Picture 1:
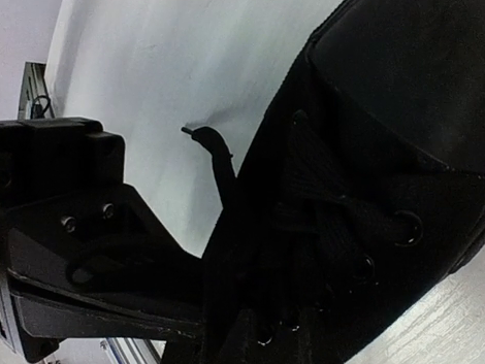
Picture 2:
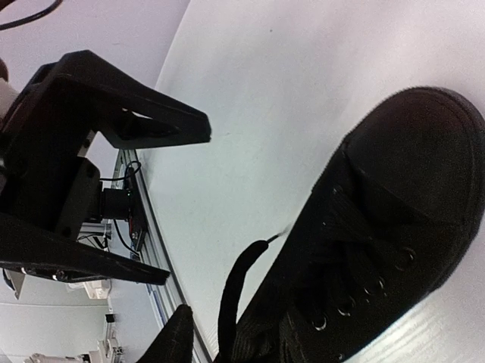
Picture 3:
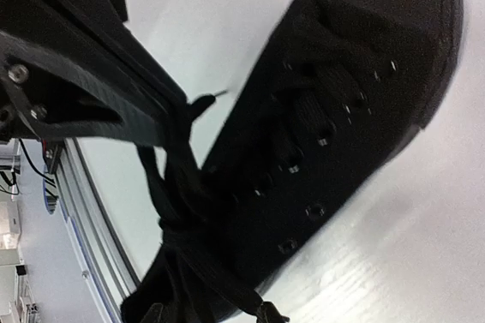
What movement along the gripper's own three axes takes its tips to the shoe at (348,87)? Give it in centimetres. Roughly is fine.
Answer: right 5 cm, up 7 cm and forward 4 cm
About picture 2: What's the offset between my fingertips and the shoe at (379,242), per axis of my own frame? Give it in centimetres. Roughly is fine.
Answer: right 5 cm, up 3 cm and forward 1 cm
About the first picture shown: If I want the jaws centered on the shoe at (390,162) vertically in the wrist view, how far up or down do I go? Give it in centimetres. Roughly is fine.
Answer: up 5 cm
